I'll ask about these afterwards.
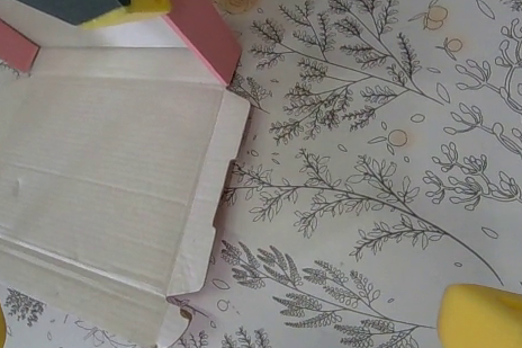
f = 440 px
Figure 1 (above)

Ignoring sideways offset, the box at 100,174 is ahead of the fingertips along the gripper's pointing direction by 0.186 meters.
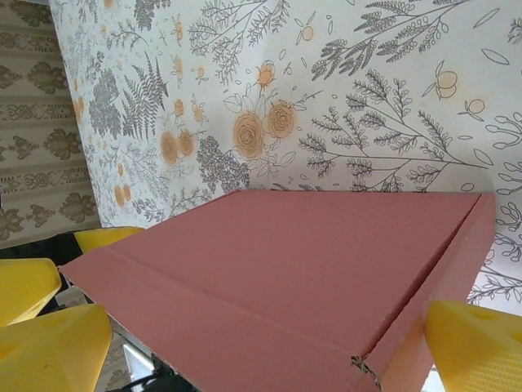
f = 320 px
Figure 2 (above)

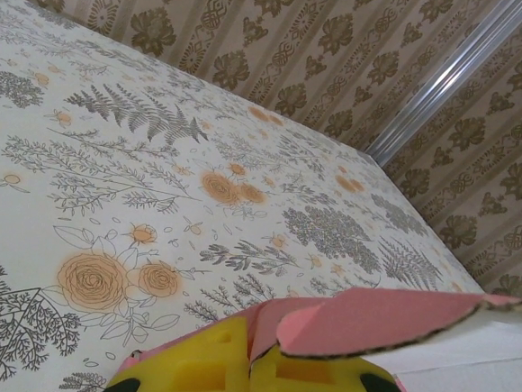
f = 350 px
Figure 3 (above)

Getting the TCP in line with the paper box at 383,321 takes 0.022 meters right and 0.030 meters up.
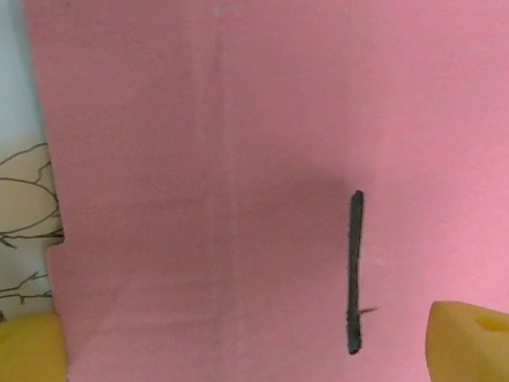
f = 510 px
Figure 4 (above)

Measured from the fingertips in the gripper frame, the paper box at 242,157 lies 0.000 meters left, 0.027 meters up and 0.017 meters forward.
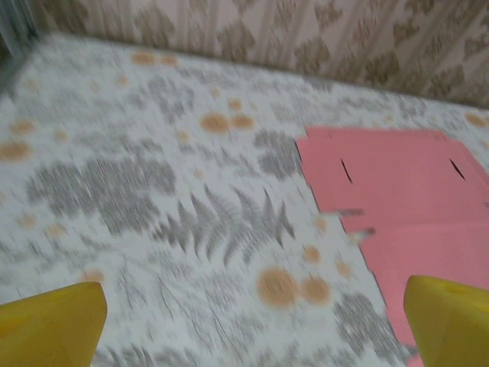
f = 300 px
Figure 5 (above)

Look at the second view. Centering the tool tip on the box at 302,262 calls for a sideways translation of 0.016 meters right.
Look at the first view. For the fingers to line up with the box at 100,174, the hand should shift 0.076 meters left.
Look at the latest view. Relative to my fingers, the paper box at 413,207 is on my right.
